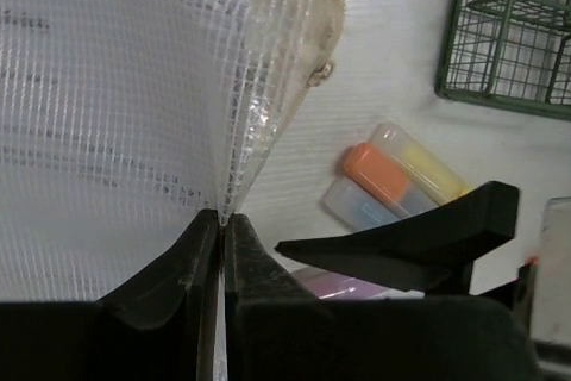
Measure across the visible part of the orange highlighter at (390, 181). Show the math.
Actual size ≈ 2.4 cm
Opposite edges: (377, 198), (400, 169)
Size in pixels = sqrt((400 - 377)^2 + (198 - 169)^2) = 37 px
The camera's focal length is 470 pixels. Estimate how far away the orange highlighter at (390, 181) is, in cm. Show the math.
Depth = focal length * actual size / size in pixels = 470 * 2.4 / 37 = 30.5 cm
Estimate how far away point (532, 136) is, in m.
0.349
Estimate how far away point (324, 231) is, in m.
0.314
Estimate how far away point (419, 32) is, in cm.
31.0
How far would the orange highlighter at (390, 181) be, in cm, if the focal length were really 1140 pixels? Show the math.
Depth = focal length * actual size / size in pixels = 1140 * 2.4 / 37 = 73.9 cm
